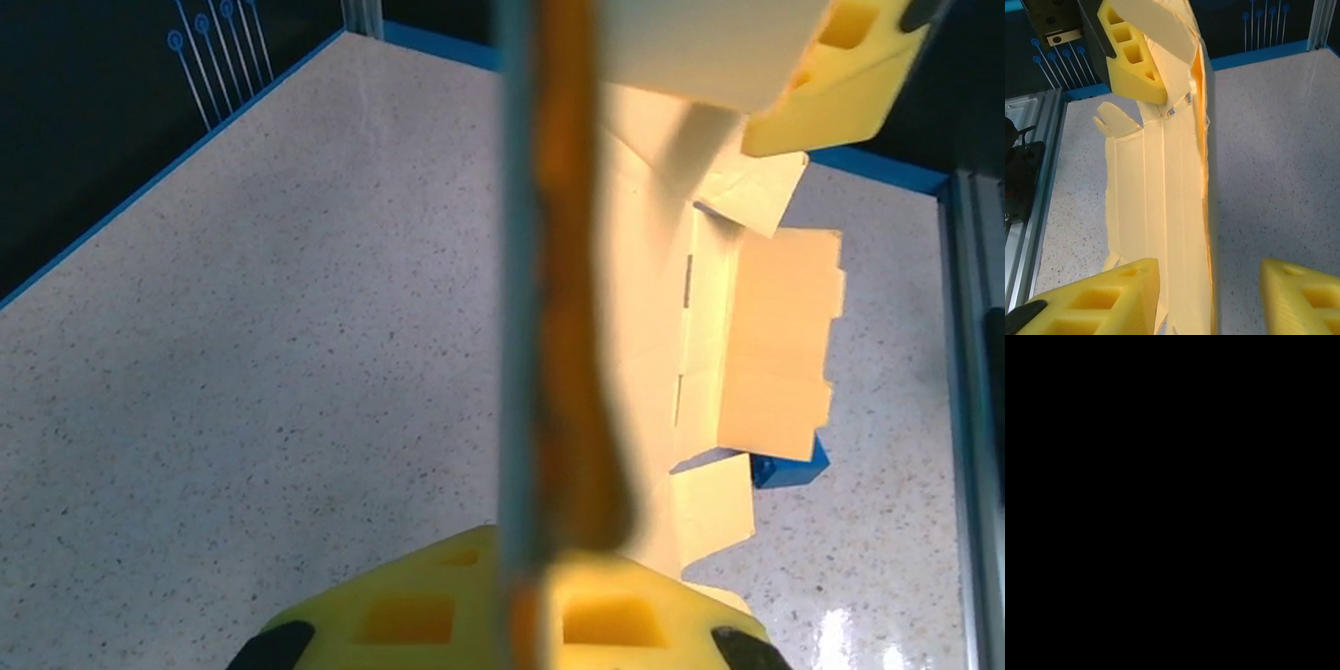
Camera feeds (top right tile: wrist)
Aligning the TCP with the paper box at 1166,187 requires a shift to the left.
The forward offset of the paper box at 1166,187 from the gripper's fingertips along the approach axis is 10.3 centimeters.
